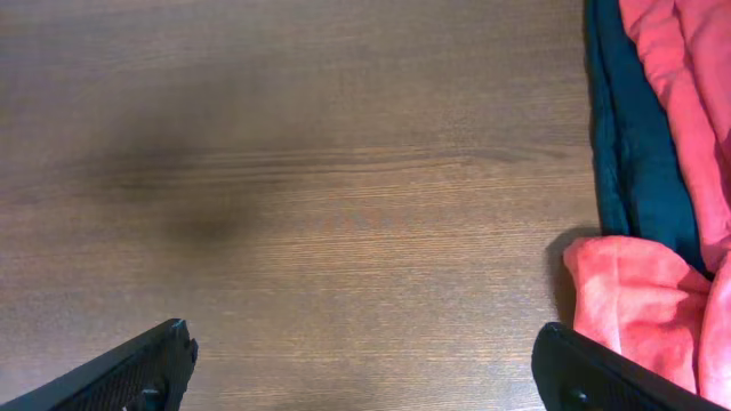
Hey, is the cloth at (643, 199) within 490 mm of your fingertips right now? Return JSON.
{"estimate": true}

